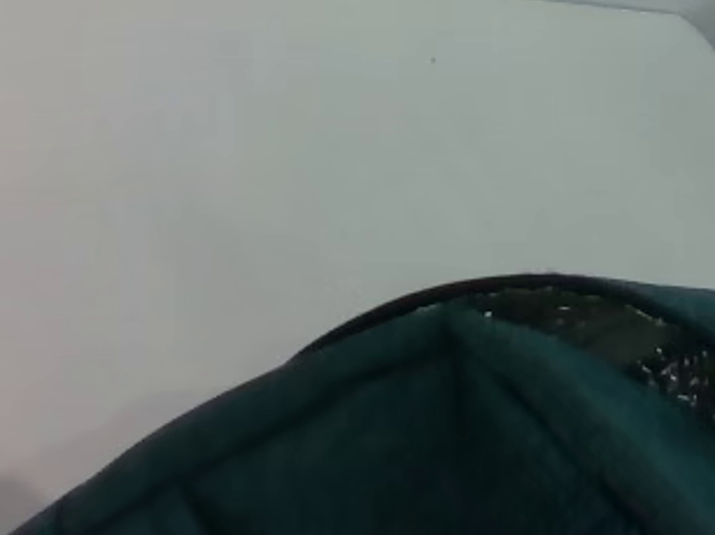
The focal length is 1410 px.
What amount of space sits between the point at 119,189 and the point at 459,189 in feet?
0.577

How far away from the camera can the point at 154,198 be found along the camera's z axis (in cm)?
45.7

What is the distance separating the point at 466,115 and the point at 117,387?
10.68 inches

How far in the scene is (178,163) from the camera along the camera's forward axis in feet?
1.559

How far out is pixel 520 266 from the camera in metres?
0.577

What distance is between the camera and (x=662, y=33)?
32.96 inches

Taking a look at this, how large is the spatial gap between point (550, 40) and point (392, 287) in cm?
26.3

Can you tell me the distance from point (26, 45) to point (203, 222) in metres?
0.078

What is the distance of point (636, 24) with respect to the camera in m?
0.816

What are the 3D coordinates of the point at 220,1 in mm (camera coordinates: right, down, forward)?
(-52, -102, 548)

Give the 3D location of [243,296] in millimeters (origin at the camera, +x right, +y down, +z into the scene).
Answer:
(-36, 9, 456)

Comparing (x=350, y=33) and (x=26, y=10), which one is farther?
(x=350, y=33)

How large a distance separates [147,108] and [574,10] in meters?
0.354

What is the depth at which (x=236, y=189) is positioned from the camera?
1.598 feet

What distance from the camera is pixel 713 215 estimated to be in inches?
28.90

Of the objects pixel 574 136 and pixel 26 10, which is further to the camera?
pixel 574 136

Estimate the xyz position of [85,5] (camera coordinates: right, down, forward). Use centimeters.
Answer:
(-9.2, -8.9, 49.2)

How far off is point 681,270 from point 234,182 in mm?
270

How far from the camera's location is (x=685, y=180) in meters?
0.738

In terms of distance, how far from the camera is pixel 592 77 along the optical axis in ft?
2.416
